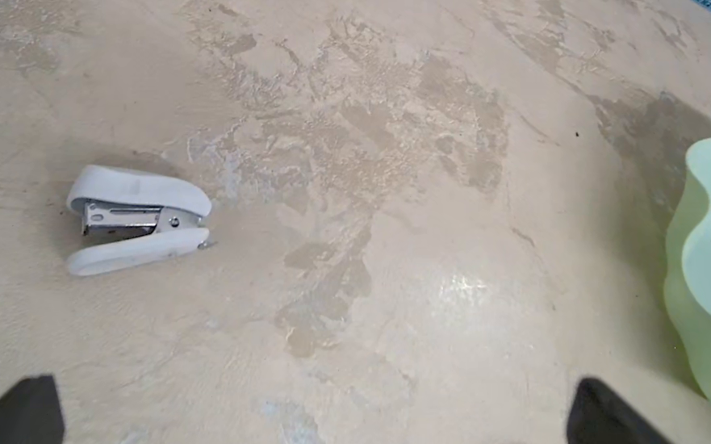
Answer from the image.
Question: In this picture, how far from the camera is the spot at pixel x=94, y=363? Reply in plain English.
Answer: Approximately 233 mm.

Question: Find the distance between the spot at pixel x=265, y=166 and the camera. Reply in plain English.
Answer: Estimated at 291 mm.

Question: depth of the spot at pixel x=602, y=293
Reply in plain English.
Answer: About 375 mm from the camera.

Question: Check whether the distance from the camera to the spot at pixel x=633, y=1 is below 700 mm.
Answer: Yes

